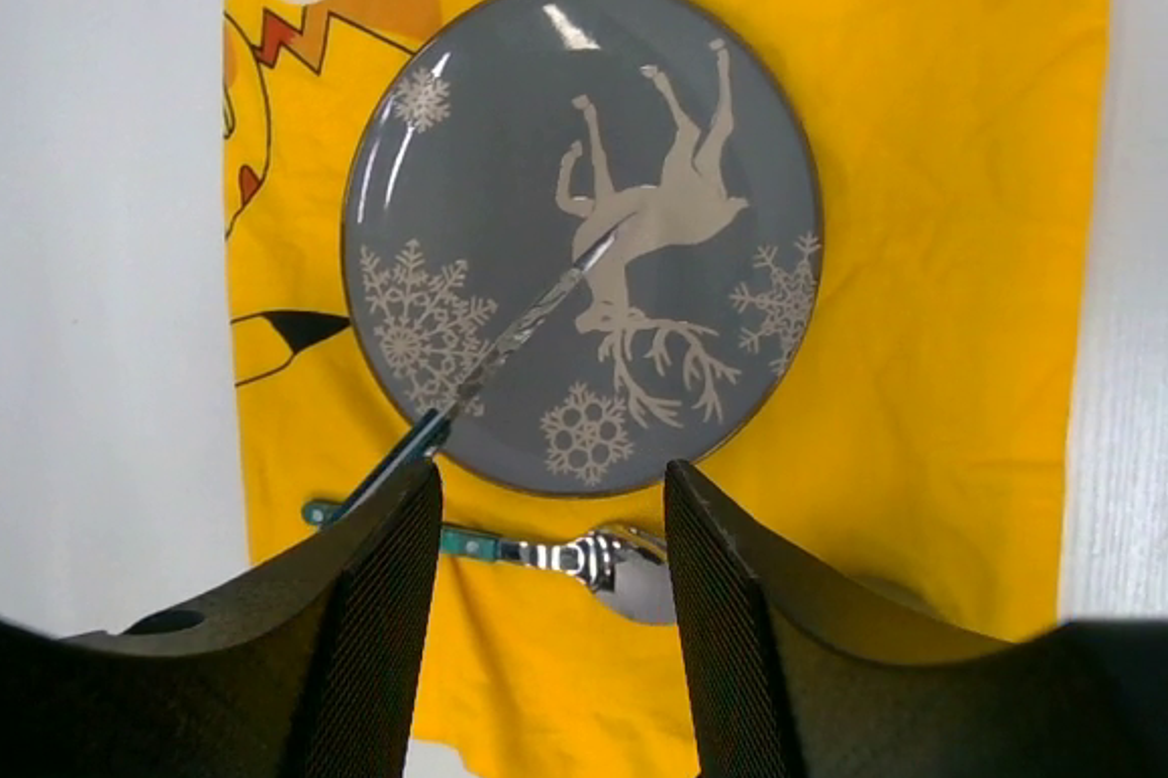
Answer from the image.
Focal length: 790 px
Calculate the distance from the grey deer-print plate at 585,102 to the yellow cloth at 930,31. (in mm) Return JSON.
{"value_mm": 132}
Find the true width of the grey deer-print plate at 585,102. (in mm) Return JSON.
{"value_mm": 209}
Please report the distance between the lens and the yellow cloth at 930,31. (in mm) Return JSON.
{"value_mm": 278}
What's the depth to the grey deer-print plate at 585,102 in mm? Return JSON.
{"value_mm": 329}
